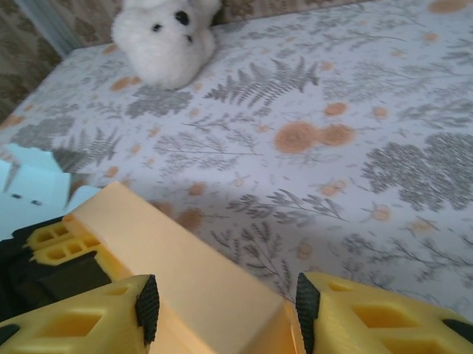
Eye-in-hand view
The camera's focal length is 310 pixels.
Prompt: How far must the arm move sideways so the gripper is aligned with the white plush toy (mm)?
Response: 84 left

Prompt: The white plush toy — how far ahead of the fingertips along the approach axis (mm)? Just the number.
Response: 393

